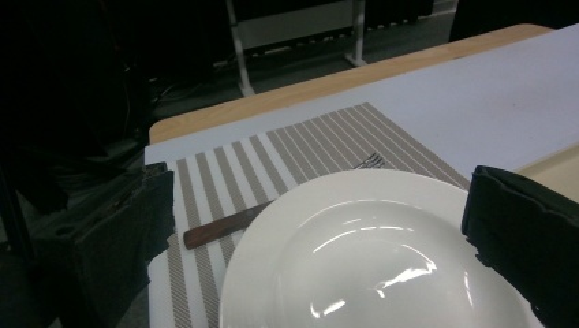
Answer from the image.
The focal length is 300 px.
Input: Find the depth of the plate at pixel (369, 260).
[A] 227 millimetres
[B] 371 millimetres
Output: A
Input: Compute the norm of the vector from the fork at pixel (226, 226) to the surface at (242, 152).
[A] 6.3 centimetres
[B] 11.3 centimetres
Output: B
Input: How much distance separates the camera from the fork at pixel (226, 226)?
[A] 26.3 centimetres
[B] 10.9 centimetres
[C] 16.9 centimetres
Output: A
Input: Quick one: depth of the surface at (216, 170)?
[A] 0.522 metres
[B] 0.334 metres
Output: B
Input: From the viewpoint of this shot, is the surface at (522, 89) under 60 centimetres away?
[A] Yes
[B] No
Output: A
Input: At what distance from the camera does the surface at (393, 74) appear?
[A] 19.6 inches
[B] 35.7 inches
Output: A
